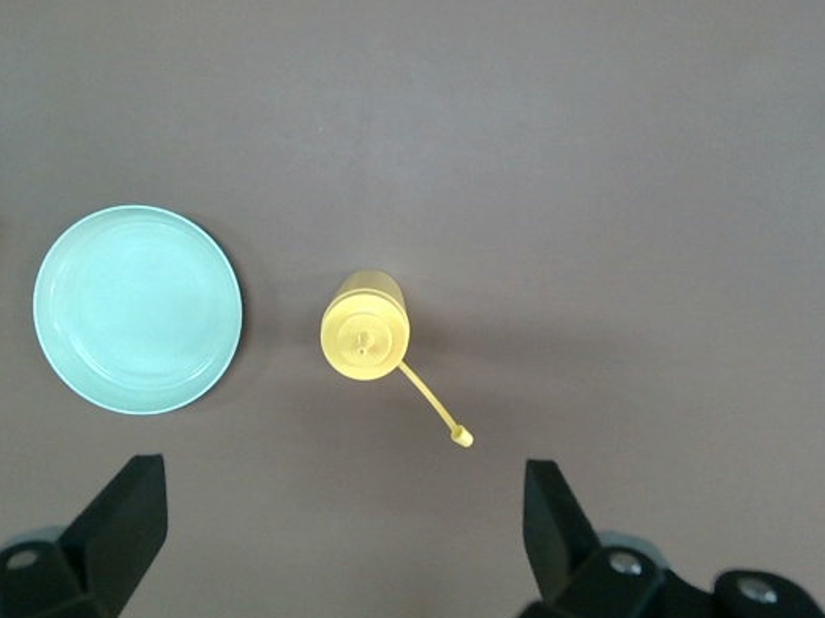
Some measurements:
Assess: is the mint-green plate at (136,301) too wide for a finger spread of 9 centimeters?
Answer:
Yes.
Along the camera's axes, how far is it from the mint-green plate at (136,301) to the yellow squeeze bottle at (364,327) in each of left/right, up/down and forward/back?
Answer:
22.7 centimeters to the right, 0.5 centimeters down, 16.8 centimeters back.
